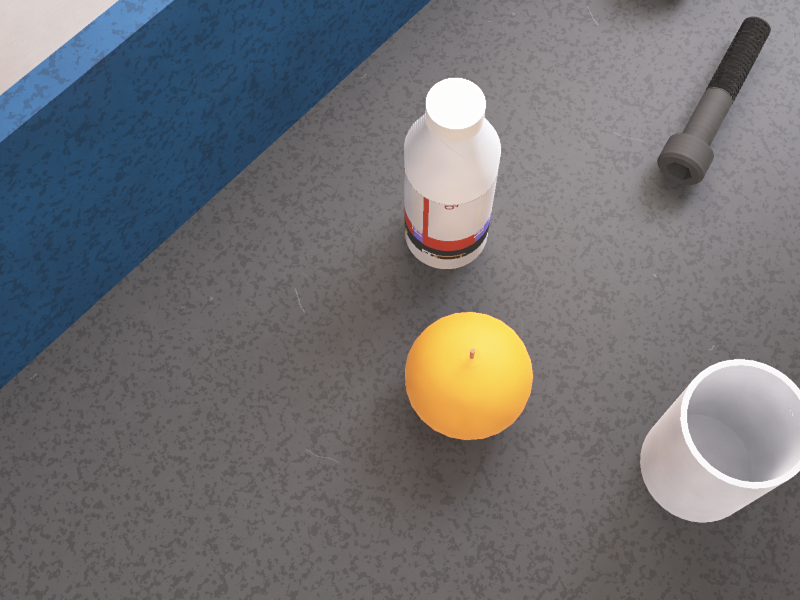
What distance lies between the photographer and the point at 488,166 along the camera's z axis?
538mm

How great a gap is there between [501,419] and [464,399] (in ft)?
0.085

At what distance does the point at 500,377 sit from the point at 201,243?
0.220m

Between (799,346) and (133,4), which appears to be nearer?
(133,4)

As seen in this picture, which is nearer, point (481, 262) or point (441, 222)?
point (441, 222)

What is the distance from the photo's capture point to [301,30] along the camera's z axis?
1.979 feet

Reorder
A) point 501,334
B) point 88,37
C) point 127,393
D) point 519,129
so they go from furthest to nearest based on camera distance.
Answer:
1. point 519,129
2. point 127,393
3. point 501,334
4. point 88,37

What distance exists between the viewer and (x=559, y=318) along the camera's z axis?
62.0cm

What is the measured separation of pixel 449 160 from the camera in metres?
0.525

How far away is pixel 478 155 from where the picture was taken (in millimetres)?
528

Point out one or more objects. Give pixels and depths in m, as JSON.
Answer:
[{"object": "bottle", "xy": [450, 176], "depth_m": 0.532}]

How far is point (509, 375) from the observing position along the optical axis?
1.782 feet

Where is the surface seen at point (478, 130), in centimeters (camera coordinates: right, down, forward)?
(4.0, -8.6, 51.4)

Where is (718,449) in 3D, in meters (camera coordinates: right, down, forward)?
(0.184, 0.086, 0.585)

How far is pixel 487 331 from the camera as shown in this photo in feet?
1.807

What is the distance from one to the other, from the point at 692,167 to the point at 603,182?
57 millimetres

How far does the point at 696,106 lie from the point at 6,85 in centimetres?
128.3

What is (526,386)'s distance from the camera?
554mm
